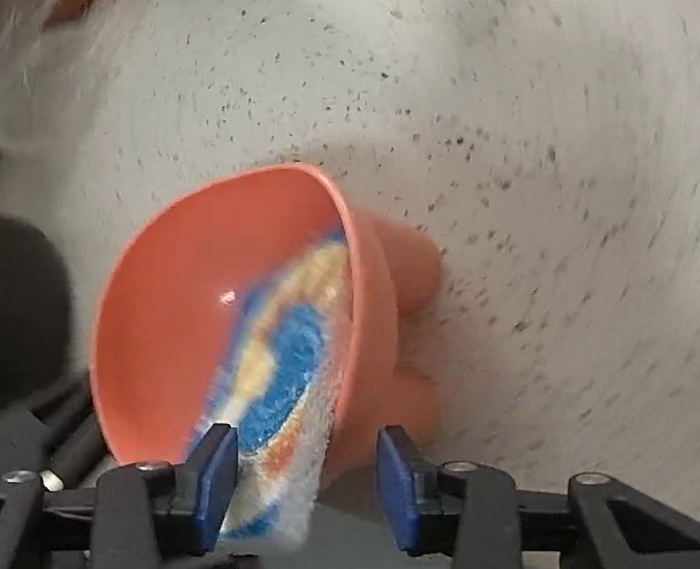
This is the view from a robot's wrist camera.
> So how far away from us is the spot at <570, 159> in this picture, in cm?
Looks like 22.7 centimeters.
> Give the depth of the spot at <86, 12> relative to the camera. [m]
Approximately 0.475 meters.
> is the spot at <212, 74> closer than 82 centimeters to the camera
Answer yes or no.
yes
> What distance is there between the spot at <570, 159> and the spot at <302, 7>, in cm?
18.7 centimeters or so.
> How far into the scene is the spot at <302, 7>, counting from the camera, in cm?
It's roughly 32.4 centimeters from the lens.
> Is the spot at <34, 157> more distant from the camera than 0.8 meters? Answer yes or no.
no
